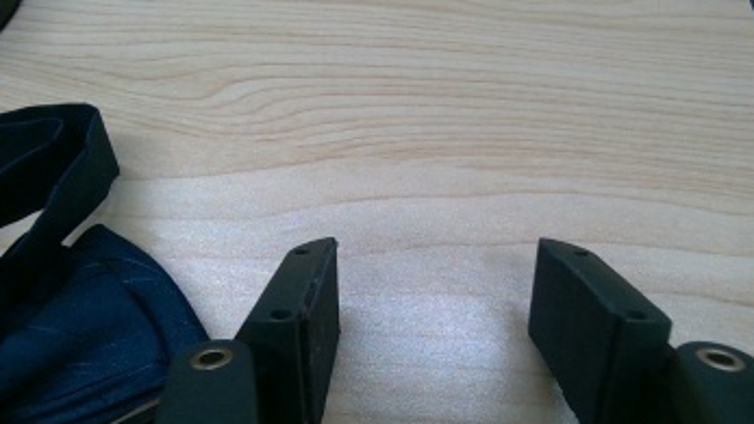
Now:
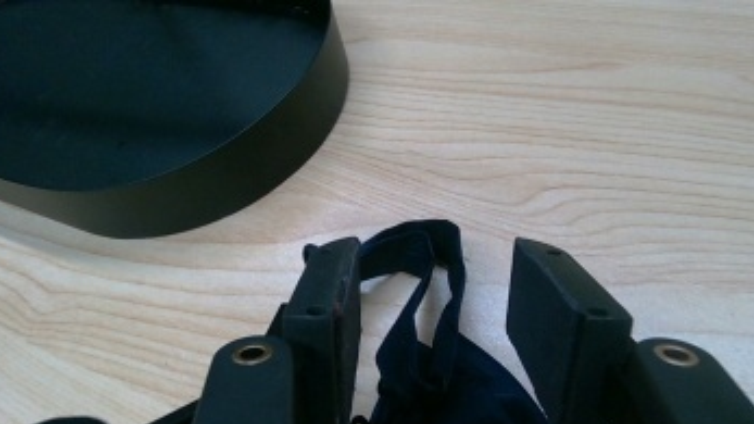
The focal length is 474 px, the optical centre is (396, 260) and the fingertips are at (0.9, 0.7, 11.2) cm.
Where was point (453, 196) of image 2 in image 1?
[131, 96]
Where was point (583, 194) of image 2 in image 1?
[272, 84]
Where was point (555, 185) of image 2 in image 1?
[244, 78]
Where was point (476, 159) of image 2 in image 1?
[164, 59]
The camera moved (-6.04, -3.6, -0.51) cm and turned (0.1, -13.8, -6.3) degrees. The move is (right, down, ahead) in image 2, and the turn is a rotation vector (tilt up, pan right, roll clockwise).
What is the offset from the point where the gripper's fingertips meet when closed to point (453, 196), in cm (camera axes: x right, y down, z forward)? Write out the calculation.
Match in image 1: (131, 96)
Lens distortion: small
With the camera's turn undone = (131, 96) rotated by (-0.1, 13.8, 6.3) degrees = (282, 92)
Shift in x = 282 - 453 = -171 px
Pixels from centre = 282 - 396 = -114 px
Depth = (focal length × move right - pixels from centre × move ahead) / shift = (474 × (-6.04) - (-114) × (-0.51)) / (-171) = (-2862.96 - 58.14) / (-171) = -2921.1 / (-171) = 17.1 cm
Right of the camera = (x - centre x) × depth / focal length = (453 - 396) × 17.1 / 474 = 2.1 cm
Down from the camera = (y - centre y) × depth / focal length = (196 - 260) × 17.1 / 474 = -2.3 cm
Offset = (right, down, depth) - fingertips = (2.1, -2.3, 17.1) - (0.9, 0.7, 11.2) = (1.2, -3.0, 5.9) cm
Would the fingertips close on that exact spot? no
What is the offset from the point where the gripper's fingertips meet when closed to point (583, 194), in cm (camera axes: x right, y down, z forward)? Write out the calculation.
Match in image 1: (272, 84)
Lens distortion: small
With the camera's turn undone = (272, 84) rotated by (-0.1, 13.8, 6.3) degrees = (408, 84)
Shift in x = 408 - 583 = -175 px
Pixels from centre = 408 - 396 = 12 px
Depth = (focal length × move right - pixels from centre × move ahead) / shift = (474 × (-6.04) - 12 × (-0.51)) / (-175) = (-2862.96 - (-6.12)) / (-175) = -2856.84 / (-175) = 16.3 cm
Right of the camera = (x - centre x) × depth / focal length = (583 - 396) × 16.3 / 474 = 6.4 cm
Down from the camera = (y - centre y) × depth / focal length = (194 - 260) × 16.3 / 474 = -2.3 cm
Offset = (right, down, depth) - fingertips = (6.4, -2.3, 16.3) - (0.9, 0.7, 11.2) = (5.5, -3.0, 5.1) cm
Would the fingertips close on that exact spot? no
